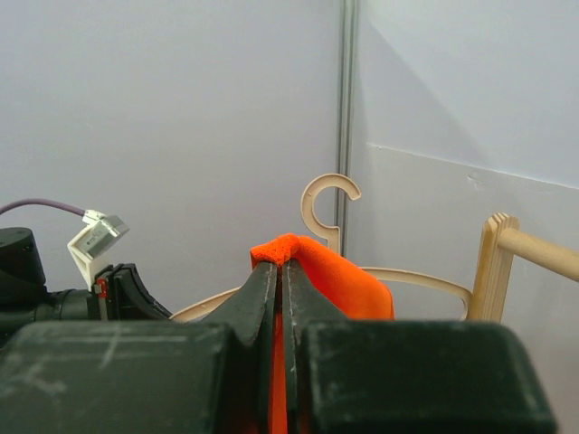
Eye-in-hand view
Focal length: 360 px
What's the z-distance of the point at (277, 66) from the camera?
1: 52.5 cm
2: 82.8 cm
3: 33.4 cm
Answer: 2
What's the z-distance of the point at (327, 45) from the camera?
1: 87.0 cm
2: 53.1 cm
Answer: 1
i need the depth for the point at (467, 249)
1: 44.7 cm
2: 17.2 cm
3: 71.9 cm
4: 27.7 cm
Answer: 3
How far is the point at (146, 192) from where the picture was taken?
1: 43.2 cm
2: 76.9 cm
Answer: 2
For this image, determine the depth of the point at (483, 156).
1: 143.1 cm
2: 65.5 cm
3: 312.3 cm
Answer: 2
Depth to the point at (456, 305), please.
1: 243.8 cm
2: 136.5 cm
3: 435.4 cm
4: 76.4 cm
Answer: 4
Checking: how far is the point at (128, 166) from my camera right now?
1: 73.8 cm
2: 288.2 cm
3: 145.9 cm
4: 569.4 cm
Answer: 1
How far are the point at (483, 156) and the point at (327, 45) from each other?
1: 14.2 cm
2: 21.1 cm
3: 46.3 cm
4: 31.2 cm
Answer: 3
